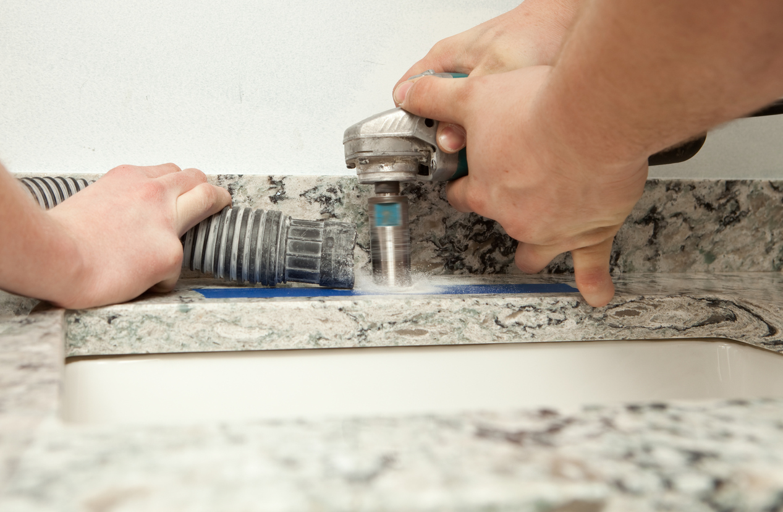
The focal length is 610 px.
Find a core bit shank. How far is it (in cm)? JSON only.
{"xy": [389, 235], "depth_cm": 51.8}
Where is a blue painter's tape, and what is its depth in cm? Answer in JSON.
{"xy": [356, 292], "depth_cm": 50.0}
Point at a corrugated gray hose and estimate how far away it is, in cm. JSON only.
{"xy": [248, 243], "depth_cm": 49.6}
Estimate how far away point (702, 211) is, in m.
0.640
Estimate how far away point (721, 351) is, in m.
0.490
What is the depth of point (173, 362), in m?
0.431
